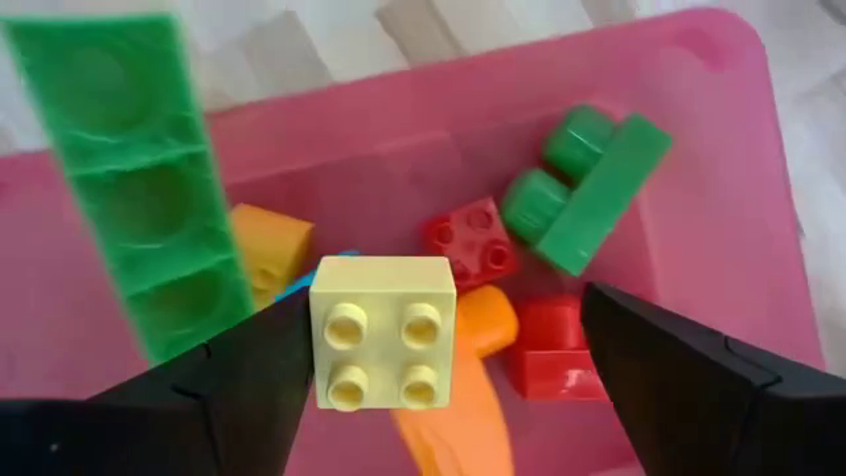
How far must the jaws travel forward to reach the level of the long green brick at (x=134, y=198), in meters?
0.013 m.

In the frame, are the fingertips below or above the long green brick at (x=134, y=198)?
Below.

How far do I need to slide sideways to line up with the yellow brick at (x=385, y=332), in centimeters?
1.9 cm to the left.

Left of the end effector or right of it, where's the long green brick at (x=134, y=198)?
Left.

